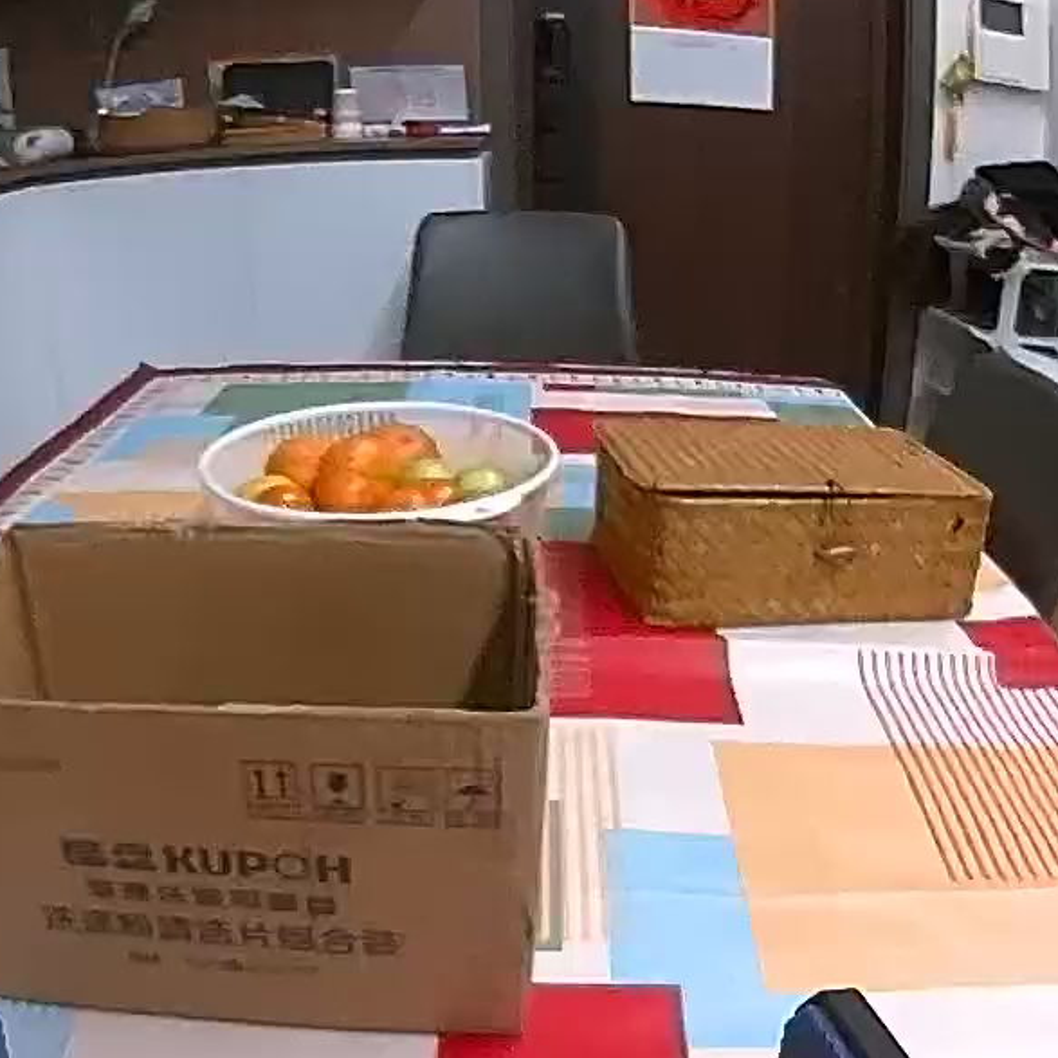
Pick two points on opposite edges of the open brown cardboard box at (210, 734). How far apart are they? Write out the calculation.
True span ~ 20.5 cm
Edge pixels: (209, 1016), (211, 527)
Span in pixels = sqrt((211 - 209)**2 + (1016 - 527)**2) = 489 px
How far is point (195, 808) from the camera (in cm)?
36.4
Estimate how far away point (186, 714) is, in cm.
34.4
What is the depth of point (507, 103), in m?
2.13
